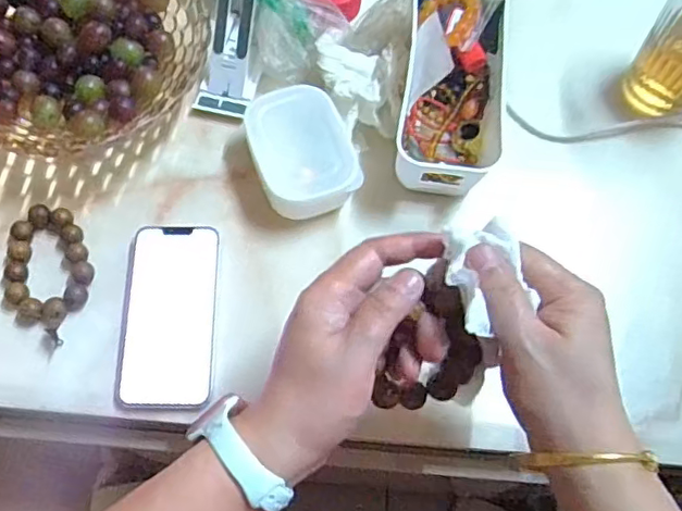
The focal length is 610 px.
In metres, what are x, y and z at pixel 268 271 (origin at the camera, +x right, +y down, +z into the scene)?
(-0.059, 0.013, 0.485)

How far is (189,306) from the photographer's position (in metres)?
0.469

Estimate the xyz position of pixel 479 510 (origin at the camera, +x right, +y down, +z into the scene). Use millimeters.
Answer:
(165, 311, 766)

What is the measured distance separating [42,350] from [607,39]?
0.567 m

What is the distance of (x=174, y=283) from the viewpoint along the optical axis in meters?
0.474

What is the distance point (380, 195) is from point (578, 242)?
0.167 metres

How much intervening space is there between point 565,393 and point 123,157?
0.401 m

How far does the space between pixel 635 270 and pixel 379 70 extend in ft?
0.890

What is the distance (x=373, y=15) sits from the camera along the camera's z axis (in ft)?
1.815

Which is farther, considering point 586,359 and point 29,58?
point 29,58

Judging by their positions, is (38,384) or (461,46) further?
(461,46)

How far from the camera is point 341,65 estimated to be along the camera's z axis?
0.533 metres

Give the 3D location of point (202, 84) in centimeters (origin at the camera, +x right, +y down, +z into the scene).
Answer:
(-12.7, -15.6, 54.5)

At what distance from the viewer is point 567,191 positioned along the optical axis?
1.790 feet

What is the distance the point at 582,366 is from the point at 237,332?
248 millimetres

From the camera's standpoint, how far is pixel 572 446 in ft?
0.999

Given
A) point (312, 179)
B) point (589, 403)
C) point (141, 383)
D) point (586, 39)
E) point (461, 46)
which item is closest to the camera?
point (589, 403)

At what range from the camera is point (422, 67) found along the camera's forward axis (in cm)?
49.3

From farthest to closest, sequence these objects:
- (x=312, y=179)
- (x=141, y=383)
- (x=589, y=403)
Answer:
(x=312, y=179) → (x=141, y=383) → (x=589, y=403)

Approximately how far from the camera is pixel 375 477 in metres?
0.838

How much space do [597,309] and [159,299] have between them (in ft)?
1.009

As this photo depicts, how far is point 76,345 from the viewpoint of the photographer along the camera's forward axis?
45.8 centimetres

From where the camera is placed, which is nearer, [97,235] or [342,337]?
[342,337]
